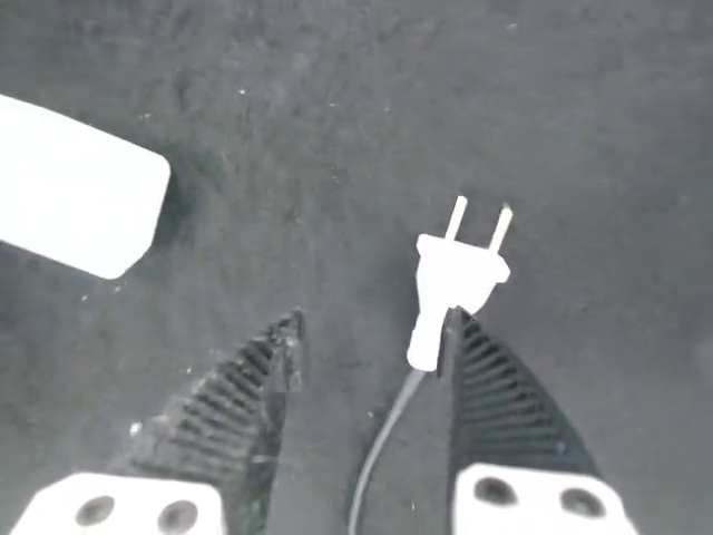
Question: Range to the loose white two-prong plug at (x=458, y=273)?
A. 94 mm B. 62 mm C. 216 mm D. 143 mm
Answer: D

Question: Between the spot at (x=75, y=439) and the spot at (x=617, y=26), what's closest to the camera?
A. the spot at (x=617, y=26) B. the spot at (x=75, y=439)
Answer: A

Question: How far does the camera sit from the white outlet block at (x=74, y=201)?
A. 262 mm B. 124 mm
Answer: B

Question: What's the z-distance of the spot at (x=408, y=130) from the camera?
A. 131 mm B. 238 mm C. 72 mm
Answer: A

